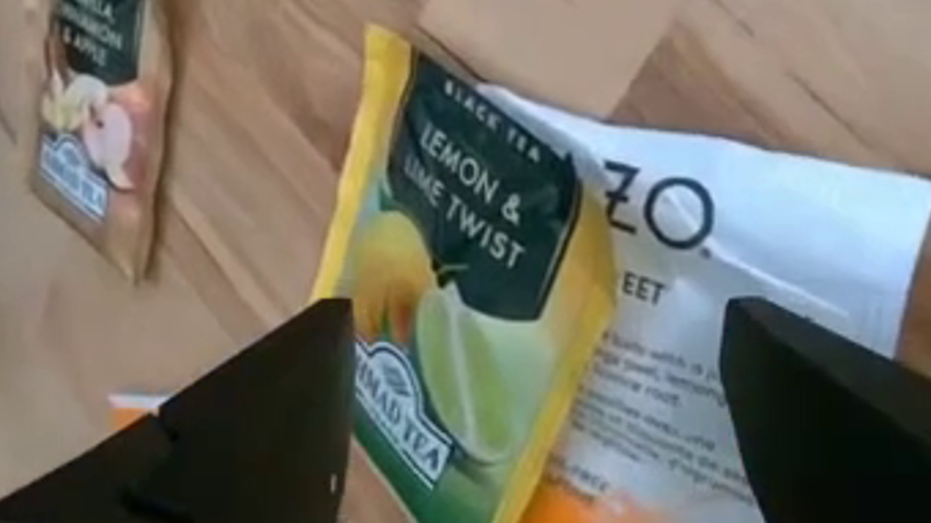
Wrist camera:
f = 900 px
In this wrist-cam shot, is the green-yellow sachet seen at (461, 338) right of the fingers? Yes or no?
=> no
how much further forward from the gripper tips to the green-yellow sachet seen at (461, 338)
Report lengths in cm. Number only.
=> 3.3
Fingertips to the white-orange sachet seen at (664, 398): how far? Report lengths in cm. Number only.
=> 2.8
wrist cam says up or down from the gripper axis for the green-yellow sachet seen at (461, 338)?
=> down
